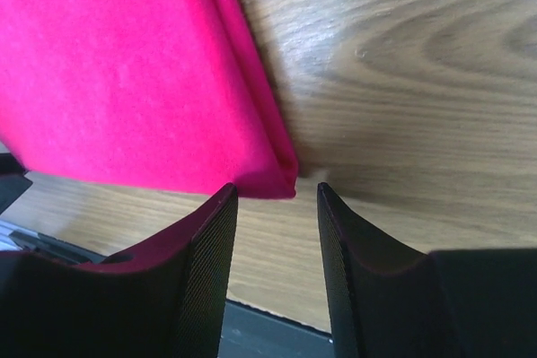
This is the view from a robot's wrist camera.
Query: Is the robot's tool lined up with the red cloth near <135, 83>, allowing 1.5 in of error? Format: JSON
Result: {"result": false}
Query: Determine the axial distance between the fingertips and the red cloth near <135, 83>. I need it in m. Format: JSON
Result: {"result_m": 0.037}
